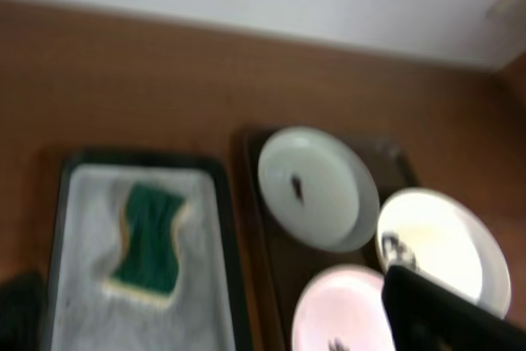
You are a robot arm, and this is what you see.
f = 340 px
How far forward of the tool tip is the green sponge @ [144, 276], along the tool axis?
roughly 18.1 centimeters
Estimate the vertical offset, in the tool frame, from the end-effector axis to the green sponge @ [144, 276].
17.6 centimeters down
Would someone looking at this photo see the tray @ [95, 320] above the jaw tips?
no
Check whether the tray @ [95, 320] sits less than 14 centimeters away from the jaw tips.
no
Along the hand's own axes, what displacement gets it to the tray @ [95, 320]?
11.7 centimeters left, 20.7 centimeters down, 15.4 centimeters forward
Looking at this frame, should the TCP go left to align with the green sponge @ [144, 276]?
yes
